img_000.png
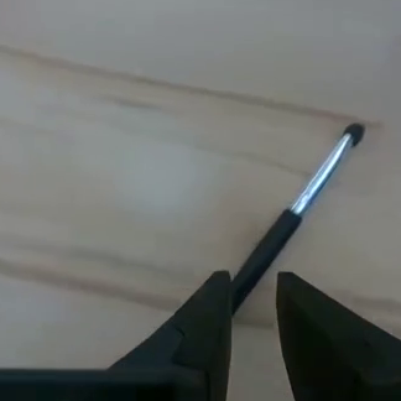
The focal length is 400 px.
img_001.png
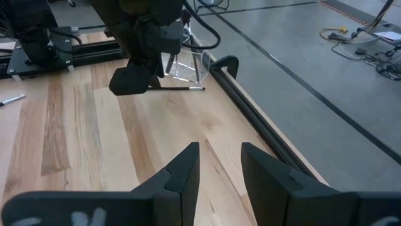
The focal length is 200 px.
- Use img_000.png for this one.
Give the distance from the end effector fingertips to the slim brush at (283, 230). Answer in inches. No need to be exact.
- I'd put it at 1 in.
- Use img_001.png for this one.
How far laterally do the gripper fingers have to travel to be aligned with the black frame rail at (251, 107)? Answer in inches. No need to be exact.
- Something like 4 in right.
